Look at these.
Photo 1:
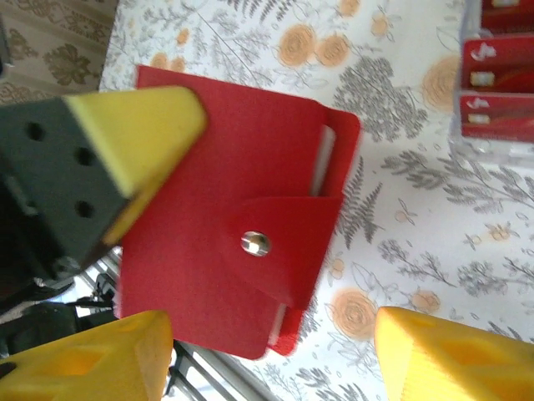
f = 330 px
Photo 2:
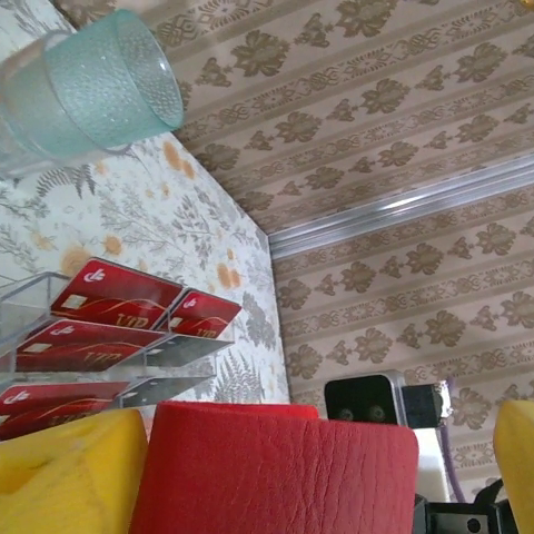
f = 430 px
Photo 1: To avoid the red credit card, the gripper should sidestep left.
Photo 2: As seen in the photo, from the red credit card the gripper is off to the right.
